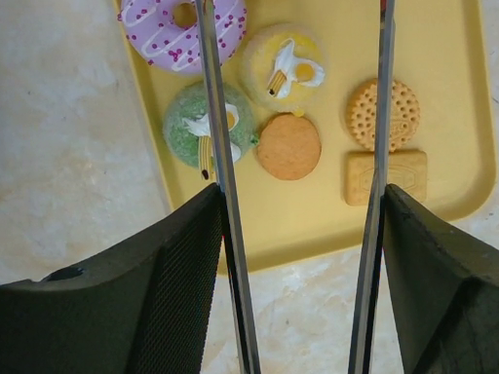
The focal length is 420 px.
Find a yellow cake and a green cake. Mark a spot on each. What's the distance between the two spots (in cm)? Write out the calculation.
Yellow cake: pixel (285, 64), depth ≈ 23.8 cm
Green cake: pixel (187, 110), depth ≈ 23.8 cm
Offset in the image plane ≈ 6.1 cm
Depth offset = 23.8 − 23.8 = 0.0 cm
Total distance = √(offset in the image plane² + depth offset²) = √(6.1² + 0.0²) = 6.1 cm
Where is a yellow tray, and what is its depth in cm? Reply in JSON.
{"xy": [302, 223], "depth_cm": 29.0}
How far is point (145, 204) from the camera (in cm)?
27.6
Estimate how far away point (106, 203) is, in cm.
27.2
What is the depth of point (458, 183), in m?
0.300
